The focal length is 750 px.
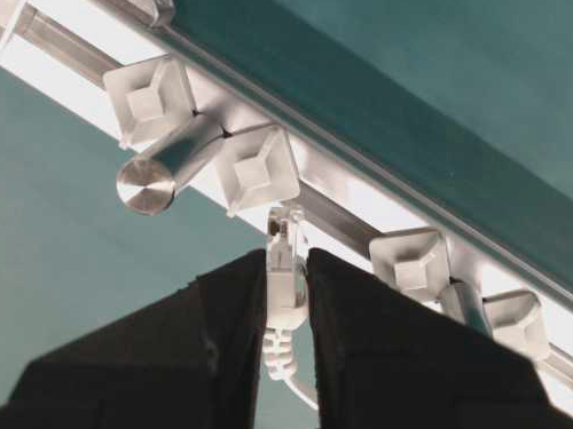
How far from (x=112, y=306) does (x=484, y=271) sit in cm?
12.5

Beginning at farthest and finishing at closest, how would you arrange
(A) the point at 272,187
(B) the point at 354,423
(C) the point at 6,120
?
(C) the point at 6,120, (A) the point at 272,187, (B) the point at 354,423

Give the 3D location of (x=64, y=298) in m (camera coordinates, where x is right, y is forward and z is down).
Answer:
(-0.076, 0.255, 0.029)

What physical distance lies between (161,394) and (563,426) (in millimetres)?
41

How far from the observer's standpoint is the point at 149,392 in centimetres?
7.8

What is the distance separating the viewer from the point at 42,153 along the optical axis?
241 millimetres

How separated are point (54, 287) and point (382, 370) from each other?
0.631 feet

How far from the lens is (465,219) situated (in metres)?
0.233

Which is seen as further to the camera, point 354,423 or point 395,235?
point 395,235

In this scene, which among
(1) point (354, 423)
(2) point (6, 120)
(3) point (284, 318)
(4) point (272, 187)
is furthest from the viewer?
(2) point (6, 120)

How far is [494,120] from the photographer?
0.743 feet

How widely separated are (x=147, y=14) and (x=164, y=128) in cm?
3.1

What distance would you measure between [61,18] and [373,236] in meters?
0.104

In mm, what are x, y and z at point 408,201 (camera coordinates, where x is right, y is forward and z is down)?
(34, 207, -3)

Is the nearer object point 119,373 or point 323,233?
point 119,373

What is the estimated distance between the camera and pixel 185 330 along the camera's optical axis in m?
0.095

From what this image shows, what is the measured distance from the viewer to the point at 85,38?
7.93 inches

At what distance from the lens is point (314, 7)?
8.73 inches

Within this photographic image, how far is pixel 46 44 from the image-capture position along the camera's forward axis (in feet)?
0.673

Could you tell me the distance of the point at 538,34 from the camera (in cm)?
21.9

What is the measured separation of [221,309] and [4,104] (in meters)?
0.160

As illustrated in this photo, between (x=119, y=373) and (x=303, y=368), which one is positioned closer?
(x=119, y=373)

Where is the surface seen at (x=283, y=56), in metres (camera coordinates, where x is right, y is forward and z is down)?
(-0.001, 0.226, -0.048)
